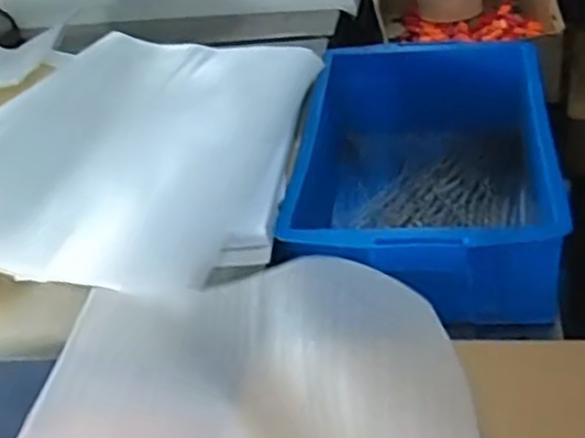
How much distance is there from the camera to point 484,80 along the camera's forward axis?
3.358 feet

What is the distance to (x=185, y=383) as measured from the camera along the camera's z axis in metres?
0.595

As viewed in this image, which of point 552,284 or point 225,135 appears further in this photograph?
point 225,135

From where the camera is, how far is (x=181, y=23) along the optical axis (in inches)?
50.66

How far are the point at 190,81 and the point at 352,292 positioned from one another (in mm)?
439

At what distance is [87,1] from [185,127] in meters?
0.499

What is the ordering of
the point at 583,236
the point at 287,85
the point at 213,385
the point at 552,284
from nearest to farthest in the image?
the point at 213,385
the point at 552,284
the point at 287,85
the point at 583,236

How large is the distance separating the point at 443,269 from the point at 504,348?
0.420ft

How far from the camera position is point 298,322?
2.064 feet

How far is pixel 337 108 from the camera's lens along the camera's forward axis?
1066mm

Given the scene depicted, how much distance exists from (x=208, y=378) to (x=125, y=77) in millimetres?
501

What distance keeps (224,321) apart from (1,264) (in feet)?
0.837

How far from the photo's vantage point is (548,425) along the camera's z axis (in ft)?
1.855

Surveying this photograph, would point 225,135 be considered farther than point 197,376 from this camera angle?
Yes

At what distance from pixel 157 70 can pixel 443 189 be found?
0.411 m

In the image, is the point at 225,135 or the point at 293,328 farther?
the point at 225,135

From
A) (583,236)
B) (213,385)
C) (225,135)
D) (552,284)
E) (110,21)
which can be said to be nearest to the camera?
(213,385)

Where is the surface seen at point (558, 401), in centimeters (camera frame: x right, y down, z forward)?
(21.1, 14.3, 58.5)

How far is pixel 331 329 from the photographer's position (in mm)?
625

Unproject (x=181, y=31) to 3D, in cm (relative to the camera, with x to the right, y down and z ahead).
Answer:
(-19.6, -33.6, 130.9)

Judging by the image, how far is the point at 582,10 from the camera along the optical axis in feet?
5.336

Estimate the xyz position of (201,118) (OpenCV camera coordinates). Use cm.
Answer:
(-10.6, -12.2, 88.5)

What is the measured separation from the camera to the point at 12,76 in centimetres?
95.8
